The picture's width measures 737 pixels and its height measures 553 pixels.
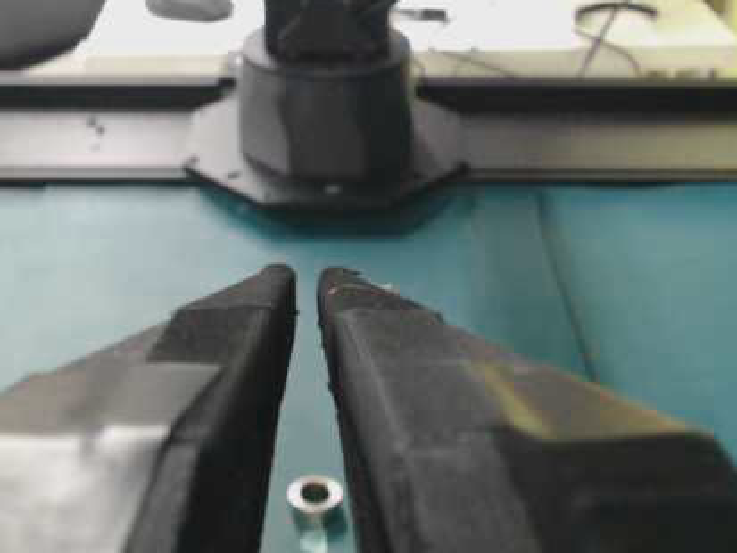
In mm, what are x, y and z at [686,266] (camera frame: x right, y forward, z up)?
(188, 692, 6)

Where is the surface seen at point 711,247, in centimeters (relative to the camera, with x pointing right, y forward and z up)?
(20.9, 71.5, 1.8)

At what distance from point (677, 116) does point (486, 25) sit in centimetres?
31.3

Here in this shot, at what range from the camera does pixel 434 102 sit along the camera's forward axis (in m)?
0.860

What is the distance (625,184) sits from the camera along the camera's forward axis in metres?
0.778

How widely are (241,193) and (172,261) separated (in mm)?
66

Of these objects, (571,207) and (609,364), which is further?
(571,207)

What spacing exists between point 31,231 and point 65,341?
0.410 feet

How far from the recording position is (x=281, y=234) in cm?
71.0

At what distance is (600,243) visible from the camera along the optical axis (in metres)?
0.709

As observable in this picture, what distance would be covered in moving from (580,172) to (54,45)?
989mm

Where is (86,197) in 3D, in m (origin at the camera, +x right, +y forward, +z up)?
(-0.182, 0.743, 0.051)

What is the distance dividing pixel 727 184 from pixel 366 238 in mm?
264

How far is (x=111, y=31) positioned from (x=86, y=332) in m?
0.522

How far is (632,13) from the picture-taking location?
47.04 inches

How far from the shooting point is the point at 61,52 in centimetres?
155.8

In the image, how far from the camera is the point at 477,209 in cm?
73.8

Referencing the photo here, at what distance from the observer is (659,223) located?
0.735m

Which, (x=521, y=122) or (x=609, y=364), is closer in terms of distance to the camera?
(x=609, y=364)

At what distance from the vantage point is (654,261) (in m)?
0.696
